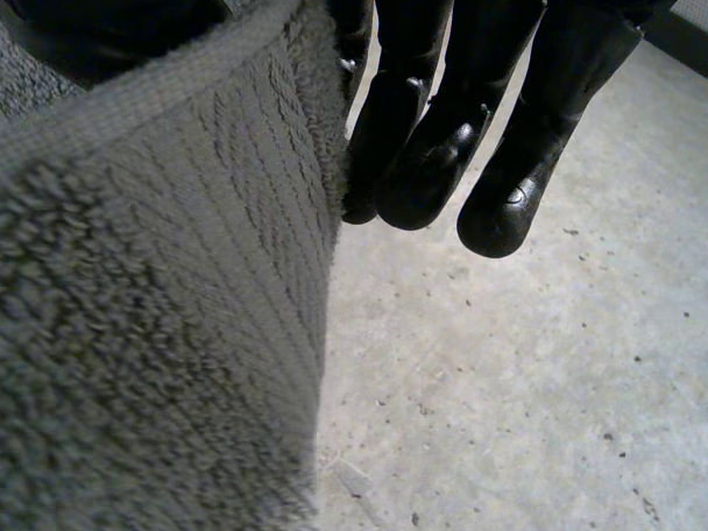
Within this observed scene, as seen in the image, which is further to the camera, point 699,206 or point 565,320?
point 699,206

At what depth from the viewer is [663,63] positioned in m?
1.082

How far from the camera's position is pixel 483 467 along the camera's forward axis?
0.511 meters

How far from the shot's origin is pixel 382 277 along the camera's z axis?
0.619m

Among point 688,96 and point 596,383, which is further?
point 688,96

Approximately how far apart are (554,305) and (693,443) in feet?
0.760

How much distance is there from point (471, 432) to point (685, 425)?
0.976 ft

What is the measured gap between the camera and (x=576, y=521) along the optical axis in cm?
49.9

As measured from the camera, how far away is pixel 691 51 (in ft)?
3.533

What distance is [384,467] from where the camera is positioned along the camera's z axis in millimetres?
491

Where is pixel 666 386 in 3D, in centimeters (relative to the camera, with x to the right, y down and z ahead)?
(42.0, 16.2, 61.6)

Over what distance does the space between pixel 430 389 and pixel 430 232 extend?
0.236 meters

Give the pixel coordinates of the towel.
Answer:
(146, 312)

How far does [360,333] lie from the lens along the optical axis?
0.569 meters

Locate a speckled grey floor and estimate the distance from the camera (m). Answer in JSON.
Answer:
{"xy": [540, 382], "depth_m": 0.582}

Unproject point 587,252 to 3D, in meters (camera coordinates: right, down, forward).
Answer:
(0.365, -0.021, 0.717)

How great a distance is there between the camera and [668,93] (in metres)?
1.014

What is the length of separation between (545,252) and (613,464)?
300 millimetres

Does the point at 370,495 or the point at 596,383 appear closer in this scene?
the point at 370,495
